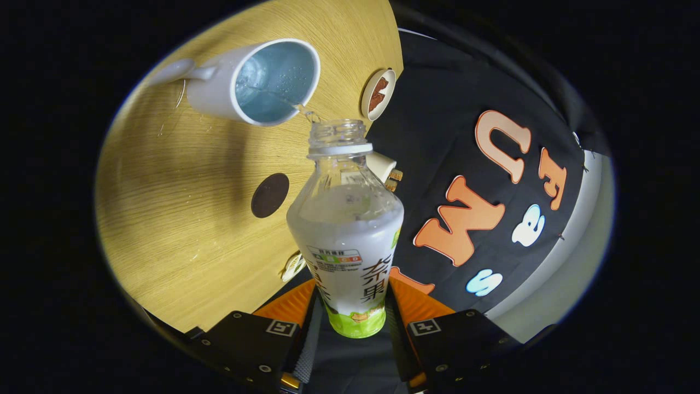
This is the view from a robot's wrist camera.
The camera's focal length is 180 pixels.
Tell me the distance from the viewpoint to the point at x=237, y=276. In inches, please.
about 14.3 in
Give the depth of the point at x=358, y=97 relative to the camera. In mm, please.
about 440 mm
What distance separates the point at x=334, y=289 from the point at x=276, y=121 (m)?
about 0.170 m
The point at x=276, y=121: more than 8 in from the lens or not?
no
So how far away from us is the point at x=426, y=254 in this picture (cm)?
about 68.8 cm
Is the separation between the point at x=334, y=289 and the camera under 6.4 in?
yes
